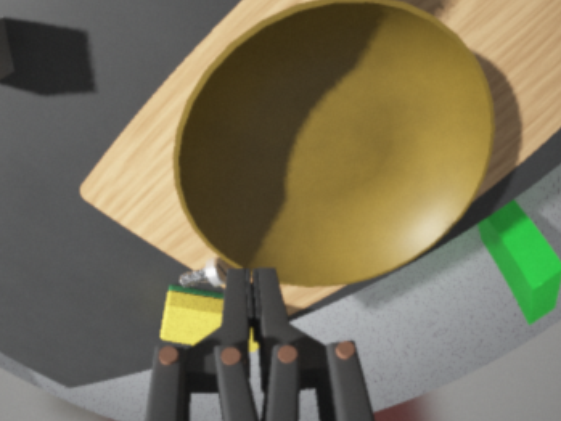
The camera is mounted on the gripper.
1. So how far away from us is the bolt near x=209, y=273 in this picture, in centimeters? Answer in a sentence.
The z-distance from the camera to the bolt near x=209, y=273 is 24.6 cm.
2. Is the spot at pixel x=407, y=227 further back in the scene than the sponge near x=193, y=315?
no
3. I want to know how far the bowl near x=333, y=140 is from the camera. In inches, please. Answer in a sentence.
The distance from the camera to the bowl near x=333, y=140 is 7.9 in.
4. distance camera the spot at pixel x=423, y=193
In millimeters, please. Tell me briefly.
The spot at pixel x=423, y=193 sits 218 mm from the camera.
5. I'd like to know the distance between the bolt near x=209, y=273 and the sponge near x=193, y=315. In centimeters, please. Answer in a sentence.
The vector from the bolt near x=209, y=273 to the sponge near x=193, y=315 has a length of 5.4 cm.
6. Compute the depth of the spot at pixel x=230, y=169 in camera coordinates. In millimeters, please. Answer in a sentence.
The range from the camera to the spot at pixel x=230, y=169 is 197 mm.
